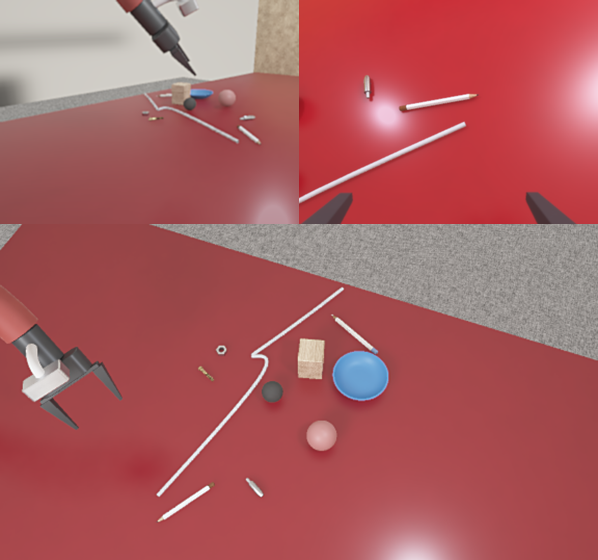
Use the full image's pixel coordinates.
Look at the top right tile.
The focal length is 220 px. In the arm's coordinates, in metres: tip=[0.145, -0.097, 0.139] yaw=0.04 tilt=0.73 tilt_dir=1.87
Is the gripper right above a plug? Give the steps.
Plug: at (367, 86)
Where the gripper would land, going straight down: (474, 209)
Gap right in the image ≈ -0.162 m
Gap up in the image ≈ 0.185 m
Image right, in the arm's axes = (cos(yaw), sin(yaw)) = (cos(0.04), sin(0.04)) = (0.999, 0.040)
Image up, in the arm's axes = (-sin(yaw), cos(yaw)) = (-0.040, 0.999)
Move = gap right × image right + gap up × image up = -0.162 × (0.999, 0.040) + 0.185 × (-0.040, 0.999) = (-0.169, 0.178) m
New position = tip + move = (0.145, -0.097) + (-0.169, 0.178) = (-0.024, 0.081) m
Distance to move = √((-0.169)² + 0.178²) = 0.245 m
Lined up (within 0.02 m)? 0.245 ≥ 0.02, so no
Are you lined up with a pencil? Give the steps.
Pencil: at (436, 102)
Where the gripper would land, going straight down: (474, 209)
Gap right in the image ≈ -0.045 m
Gap up in the image ≈ 0.144 m
Image right, in the arm's axes = (cos(yaw), sin(yaw)) = (cos(0.04), sin(0.04)) = (0.999, 0.040)
Image up, in the arm's axes = (-sin(yaw), cos(yaw)) = (-0.040, 0.999)
Move = gap right × image right + gap up × image up = -0.045 × (0.999, 0.040) + 0.144 × (-0.040, 0.999) = (-0.051, 0.142) m
New position = tip + move = (0.145, -0.097) + (-0.051, 0.142) = (0.094, 0.045) m
Distance to move = √((-0.051)² + 0.142²) = 0.151 m
Lined up (within 0.02 m)? 0.151 ≥ 0.02, so no
